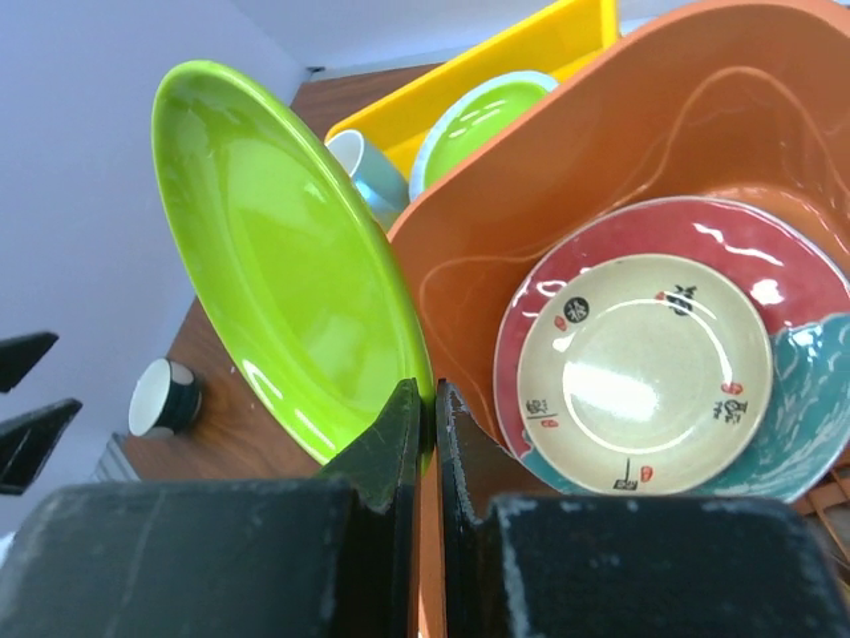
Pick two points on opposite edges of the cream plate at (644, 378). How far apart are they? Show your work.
Real size ≈ 14.9 cm
Endpoints: (518, 374), (772, 374)
Size in the image = 772 - 518 = 254 px
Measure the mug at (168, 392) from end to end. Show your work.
Real size ≈ 10.4 cm
Endpoints: (154, 437), (178, 363)
Size in the image = √((178 - 154)² + (437 - 363)²) = 78 px
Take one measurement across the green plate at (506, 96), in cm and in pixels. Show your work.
Real size ≈ 15.5 cm
Endpoints: (411, 168), (535, 71)
Size in the image = √((535 - 411)² + (168 - 71)²) = 157 px
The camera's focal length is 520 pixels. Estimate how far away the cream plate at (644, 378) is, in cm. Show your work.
Depth = focal length × real size / size in the image = 520 × 14.9 / 254 = 30.5 cm
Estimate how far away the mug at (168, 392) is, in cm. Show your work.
Depth = focal length × real size / size in the image = 520 × 10.4 / 78 = 69.3 cm
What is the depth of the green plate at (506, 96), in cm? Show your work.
Depth = focal length × real size / size in the image = 520 × 15.5 / 157 = 51.3 cm
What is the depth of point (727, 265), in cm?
31.2
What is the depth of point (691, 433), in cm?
29.2
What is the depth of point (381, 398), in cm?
18.5
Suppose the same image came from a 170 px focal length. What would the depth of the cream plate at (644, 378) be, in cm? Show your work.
Depth = focal length × real size / size in the image = 170 × 14.9 / 254 = 10.0 cm
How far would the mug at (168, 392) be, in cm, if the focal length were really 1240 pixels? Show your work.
Depth = focal length × real size / size in the image = 1240 × 10.4 / 78 = 165.3 cm
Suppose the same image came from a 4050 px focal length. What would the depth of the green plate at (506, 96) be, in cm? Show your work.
Depth = focal length × real size / size in the image = 4050 × 15.5 / 157 = 399.8 cm
